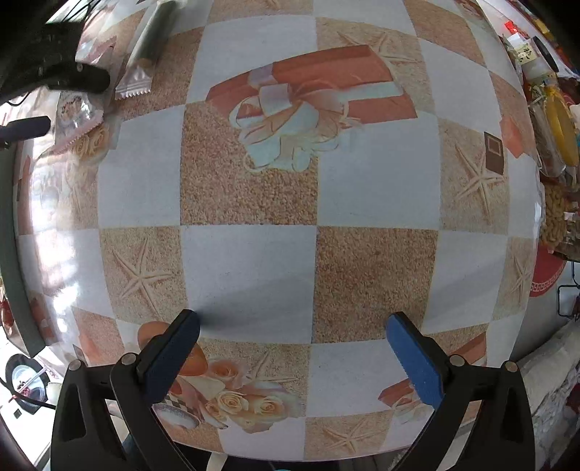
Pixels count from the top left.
Could you estimate how far point (299, 150) is from the camera (mm)? A rough figure will do.

120 mm.

Report the depth value at point (323, 141). In mm, please. A rough figure will do.

117 mm.

So how far away from us is point (143, 204) in this picture (mm)? A rough figure will do.

126 mm.

the depth at point (236, 114) (mm)? A rough figure will do.

113 mm.

Give the depth of point (261, 133) relative to the camera. In mm, please. A rough figure will do.

117 mm.

